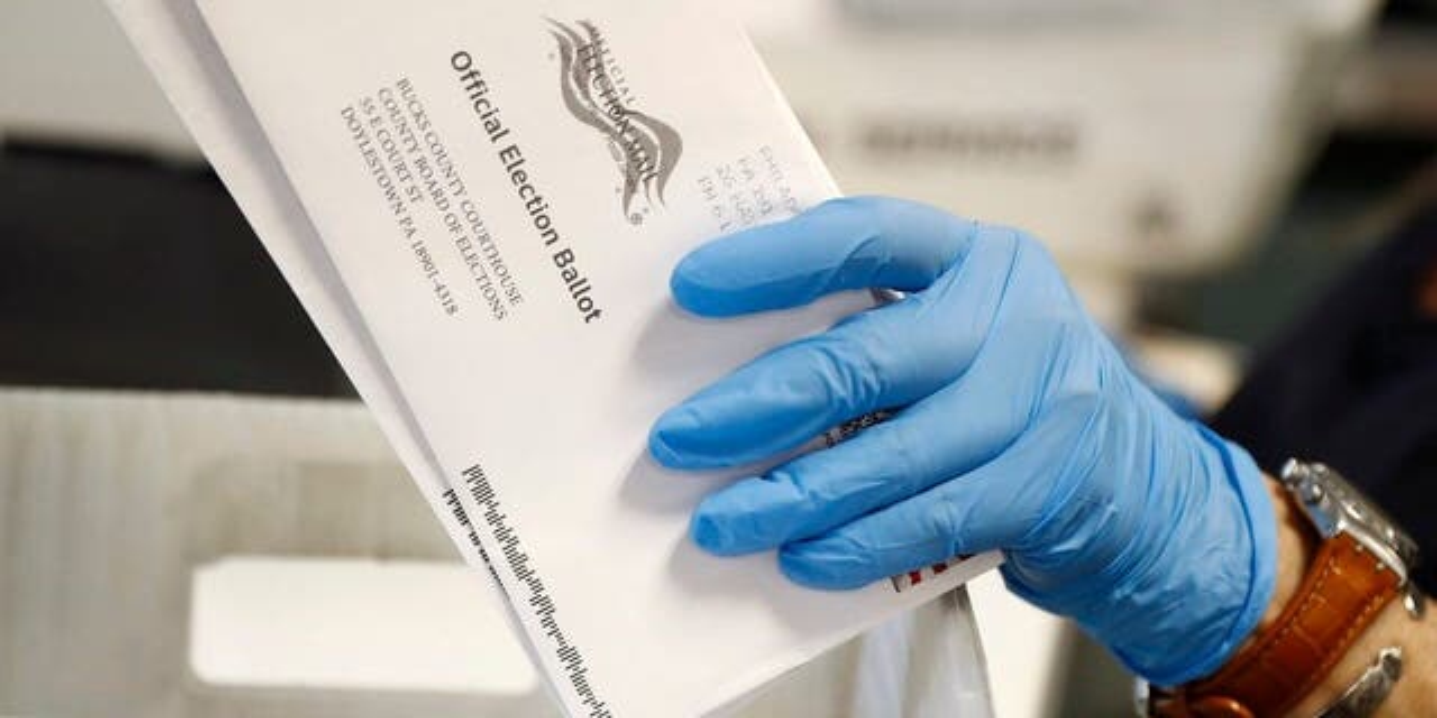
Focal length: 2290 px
[request] I want to know how far the blue latex glove is from the camera. Report lengths in centimeters. Tell me briefly.
[reply] From the lens, the blue latex glove is about 52.7 centimeters away.
[request] I want to know how far pixel (699,77) is from the camera. Report lengths in centimeters. Tell me briefly.
[reply] From the lens, pixel (699,77) is about 50.5 centimeters away.
[request] I want to know how far pixel (79,245) is from the camera. Report lengths in centimeters. Tell me briefly.
[reply] From the lens, pixel (79,245) is about 74.3 centimeters away.
[request] I want to know how far pixel (542,407) is from the camera. Report lengths in centimeters. Tell me briefly.
[reply] From the lens, pixel (542,407) is about 50.8 centimeters away.
[request] I want to know how far pixel (1004,407) is from the camera. Report lengths in centimeters. Tell me briefly.
[reply] From the lens, pixel (1004,407) is about 53.1 centimeters away.
